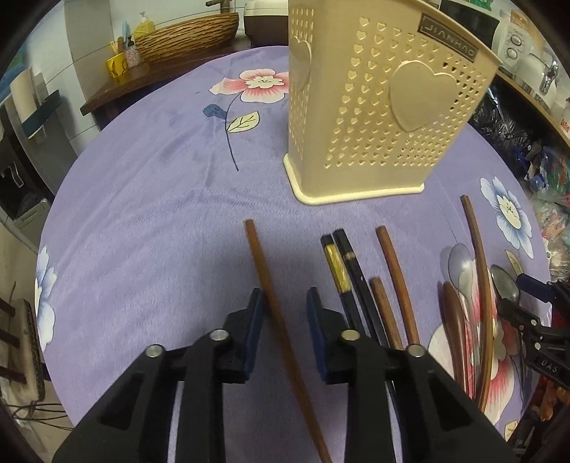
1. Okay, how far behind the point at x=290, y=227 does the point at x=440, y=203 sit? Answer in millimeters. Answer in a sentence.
Along the optical axis, the point at x=440, y=203 is offset behind the point at x=290, y=227 by 23 mm.
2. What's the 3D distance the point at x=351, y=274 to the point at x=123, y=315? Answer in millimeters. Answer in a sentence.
The straight-line distance between the point at x=351, y=274 and the point at x=123, y=315 is 157 mm.
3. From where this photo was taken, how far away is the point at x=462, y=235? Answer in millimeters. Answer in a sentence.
In this image, the depth of the point at x=462, y=235 is roughly 160 mm.
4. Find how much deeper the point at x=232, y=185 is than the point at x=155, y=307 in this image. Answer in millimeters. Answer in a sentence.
The depth offset of the point at x=232, y=185 relative to the point at x=155, y=307 is 51 mm.
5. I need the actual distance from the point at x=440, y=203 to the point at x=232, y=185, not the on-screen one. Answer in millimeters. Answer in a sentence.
The vector from the point at x=440, y=203 to the point at x=232, y=185 has a length of 198 mm.
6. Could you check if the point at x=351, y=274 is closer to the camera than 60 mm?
no
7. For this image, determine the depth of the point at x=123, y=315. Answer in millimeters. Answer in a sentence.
The camera sees the point at x=123, y=315 at a depth of 112 mm.
